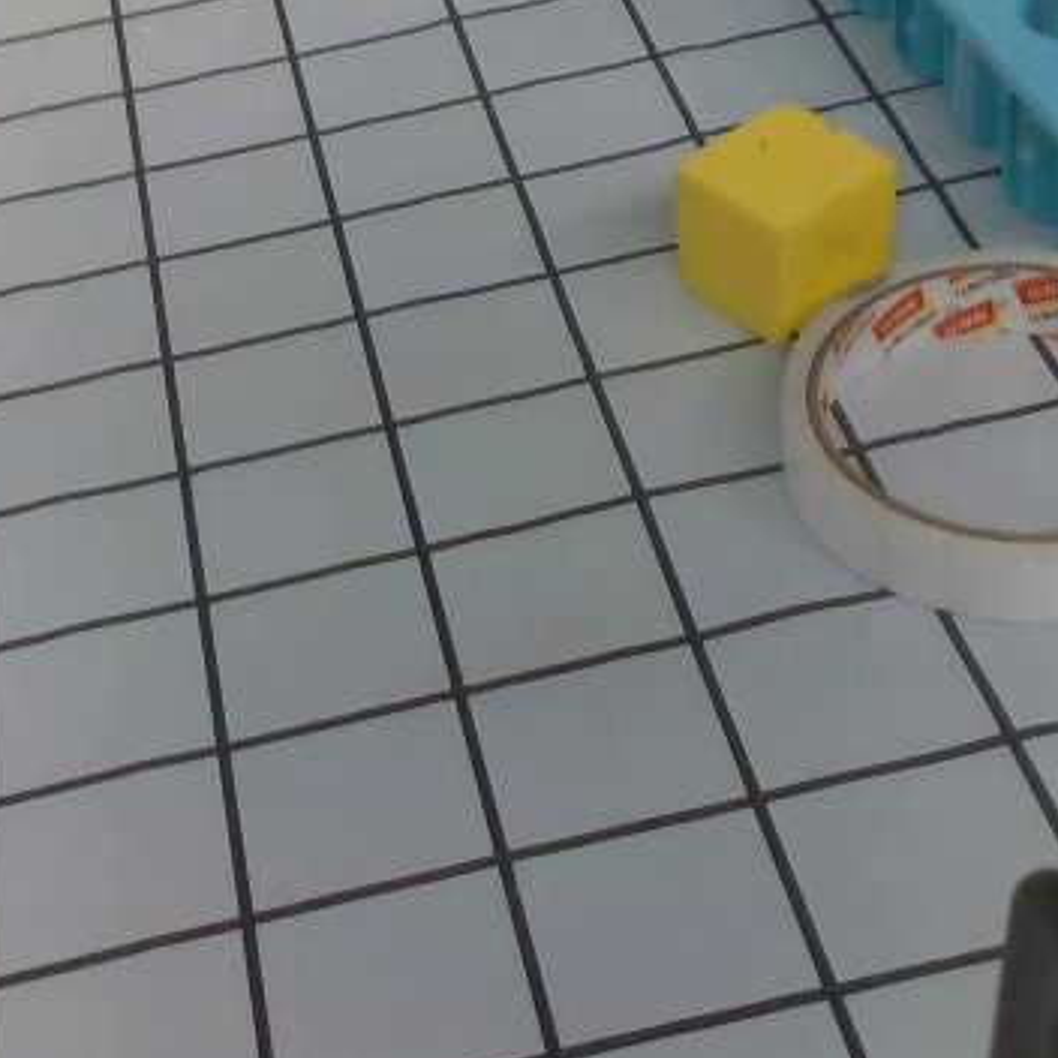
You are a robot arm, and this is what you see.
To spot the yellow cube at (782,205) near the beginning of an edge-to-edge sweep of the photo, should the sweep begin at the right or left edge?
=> Right.
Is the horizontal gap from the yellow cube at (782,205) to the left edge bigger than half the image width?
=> Yes.
